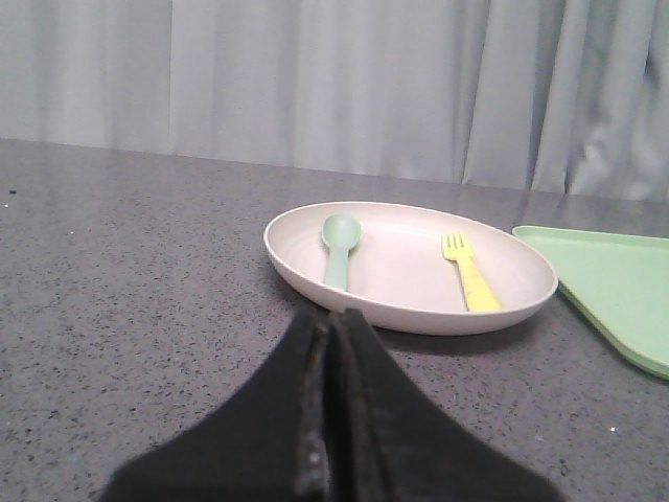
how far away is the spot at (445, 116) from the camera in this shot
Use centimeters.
75.0 centimeters.

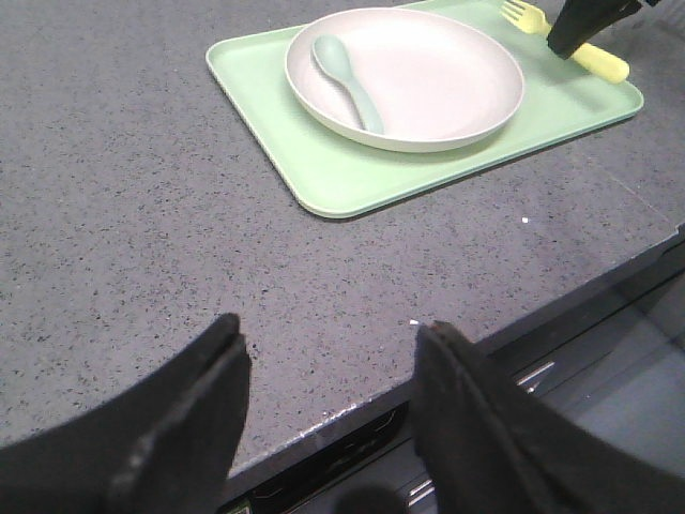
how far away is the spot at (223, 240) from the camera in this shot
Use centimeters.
37.8 centimeters.

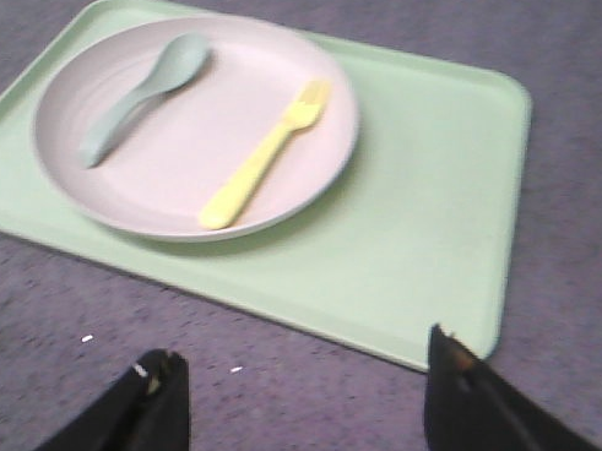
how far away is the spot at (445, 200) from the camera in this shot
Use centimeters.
41.0 centimeters.

